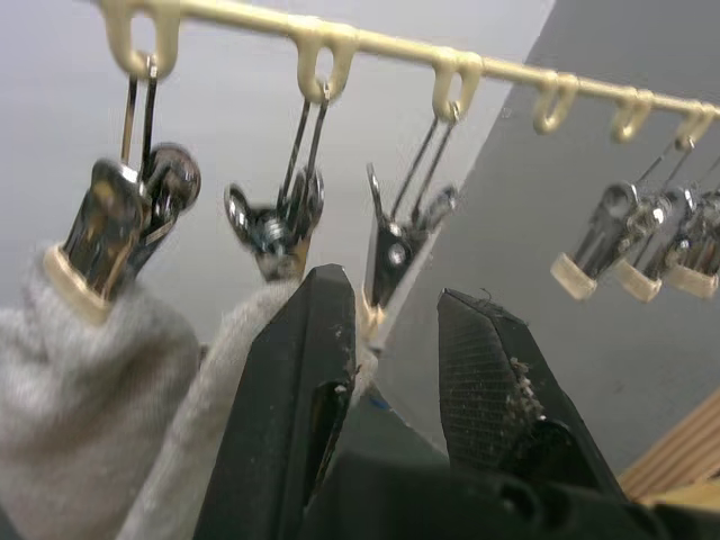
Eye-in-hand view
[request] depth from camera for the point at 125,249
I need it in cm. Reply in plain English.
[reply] The range from the camera to the point at 125,249 is 11.2 cm.
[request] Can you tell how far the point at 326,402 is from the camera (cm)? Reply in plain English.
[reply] The estimated depth of the point at 326,402 from the camera is 6.5 cm.
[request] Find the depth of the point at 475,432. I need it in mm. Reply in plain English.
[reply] The camera is separated from the point at 475,432 by 75 mm.
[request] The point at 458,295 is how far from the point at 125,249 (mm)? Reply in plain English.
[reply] Measured point to point, the point at 125,249 and the point at 458,295 are 83 mm apart.
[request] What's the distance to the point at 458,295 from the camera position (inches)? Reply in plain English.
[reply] The point at 458,295 sits 3.9 in from the camera.
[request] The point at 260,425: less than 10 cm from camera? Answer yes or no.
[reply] yes
